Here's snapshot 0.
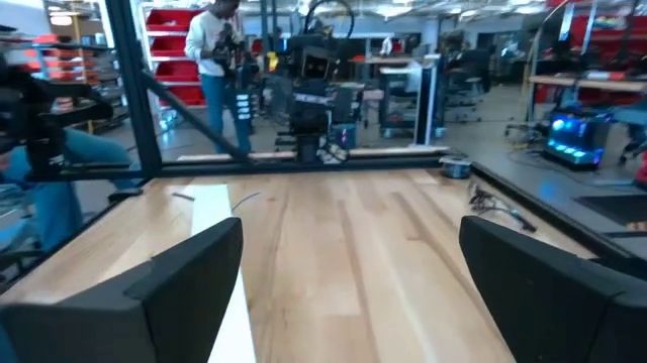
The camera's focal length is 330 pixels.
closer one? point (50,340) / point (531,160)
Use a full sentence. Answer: Of the two, point (50,340) and point (531,160), the one nearest the camera is point (50,340).
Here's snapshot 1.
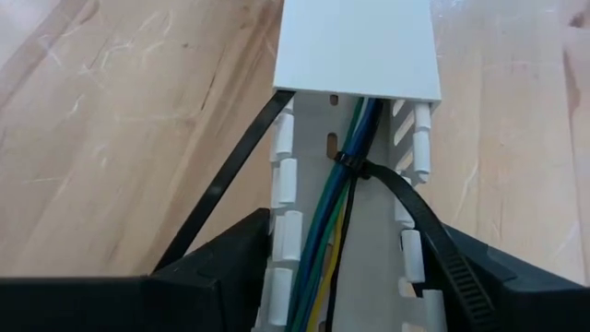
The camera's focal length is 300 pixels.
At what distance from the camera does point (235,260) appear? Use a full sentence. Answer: The scene depth at point (235,260) is 0.07 meters.
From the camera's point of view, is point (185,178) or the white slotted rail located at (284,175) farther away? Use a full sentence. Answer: Depth comparison of the white slotted rail located at (284,175) and point (185,178): the farther is point (185,178).
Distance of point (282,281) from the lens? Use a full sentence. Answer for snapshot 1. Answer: Point (282,281) lies at roughly 0.08 meters from the camera.
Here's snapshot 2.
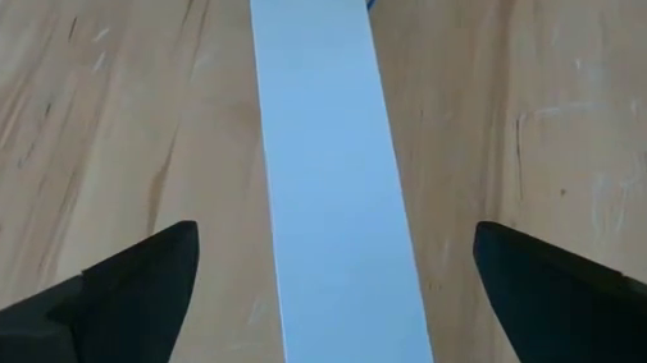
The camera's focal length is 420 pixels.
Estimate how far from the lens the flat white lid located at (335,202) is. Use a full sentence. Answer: Seen from the camera, the flat white lid located at (335,202) lies at a depth of 0.15 meters.
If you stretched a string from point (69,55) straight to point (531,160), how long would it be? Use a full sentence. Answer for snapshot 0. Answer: Measured in 3D, the distance from point (69,55) to point (531,160) is 4.92 meters.
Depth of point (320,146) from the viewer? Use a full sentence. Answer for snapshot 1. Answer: The z-distance from the camera to point (320,146) is 0.14 meters.
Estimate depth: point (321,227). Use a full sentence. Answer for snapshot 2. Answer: From where the picture was taken, point (321,227) is about 0.15 meters away.
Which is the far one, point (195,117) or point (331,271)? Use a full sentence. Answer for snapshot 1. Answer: Of point (195,117) and point (331,271), the more remote from the camera is point (195,117).
